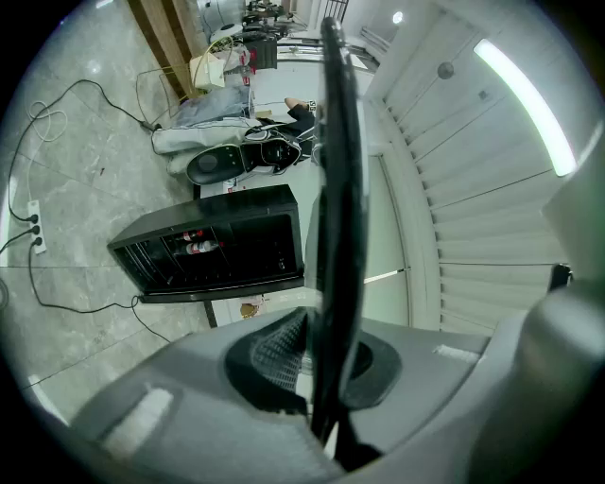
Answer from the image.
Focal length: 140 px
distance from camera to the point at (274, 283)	66.7 centimetres
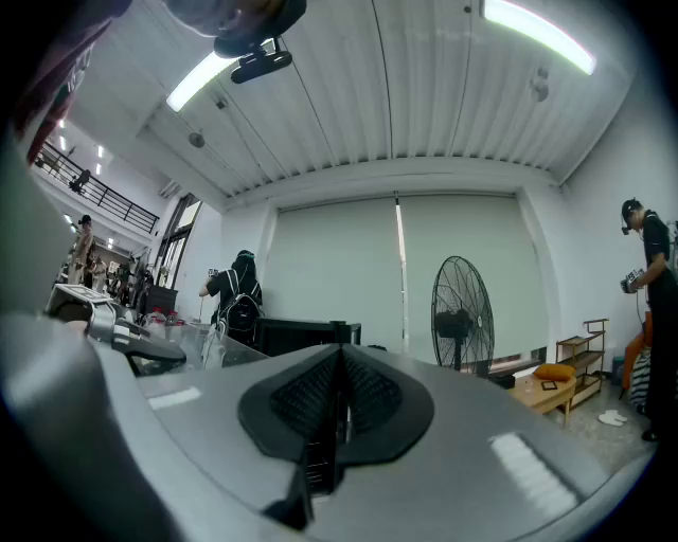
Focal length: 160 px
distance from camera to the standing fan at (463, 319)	80.0 centimetres
